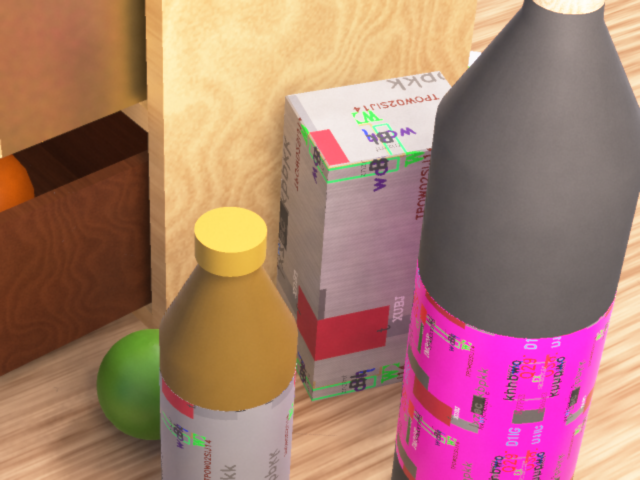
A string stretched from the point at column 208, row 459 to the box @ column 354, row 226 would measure 14 cm.
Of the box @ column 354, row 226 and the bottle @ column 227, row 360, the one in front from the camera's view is the bottle.
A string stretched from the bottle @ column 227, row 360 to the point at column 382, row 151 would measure 15 cm.
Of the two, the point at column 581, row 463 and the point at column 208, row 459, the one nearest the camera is the point at column 208, row 459.
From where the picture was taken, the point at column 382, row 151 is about 74 cm away.
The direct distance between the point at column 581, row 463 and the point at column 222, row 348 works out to 25 cm.
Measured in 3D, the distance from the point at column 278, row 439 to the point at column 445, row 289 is 11 cm.
